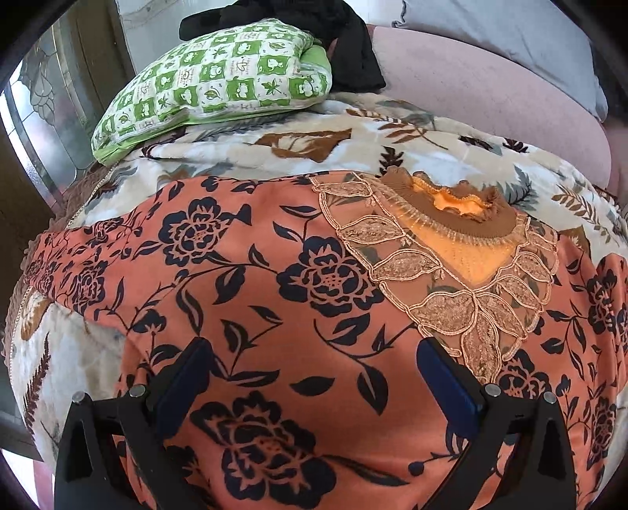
Need the closer of the spot at pixel <479, 272> and the green checked pillow @ <220, 75> to the camera.
the spot at pixel <479, 272>
What's the 3D distance the spot at pixel <264, 210> to the green checked pillow @ <220, 75>?
roughly 265 mm
What is the depth value of the spot at pixel <451, 194>?
roughly 214 mm
camera to the spot at pixel <264, 210> distance pls
roughly 207 mm
How far from the camera would you say the spot at pixel <141, 189> is?
roughly 286 mm
Range to the spot at pixel <319, 69>?
roughly 289 mm
